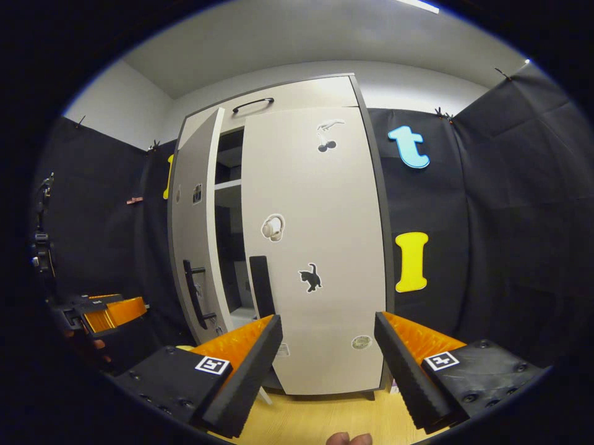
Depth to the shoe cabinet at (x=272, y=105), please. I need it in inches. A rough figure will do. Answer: 17
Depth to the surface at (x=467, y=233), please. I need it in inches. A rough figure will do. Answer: 30
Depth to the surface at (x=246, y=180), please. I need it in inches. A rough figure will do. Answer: 16
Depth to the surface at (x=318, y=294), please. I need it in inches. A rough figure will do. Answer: 14
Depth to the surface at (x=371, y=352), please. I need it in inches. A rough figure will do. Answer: 13
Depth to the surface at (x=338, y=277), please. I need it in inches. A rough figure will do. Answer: 14
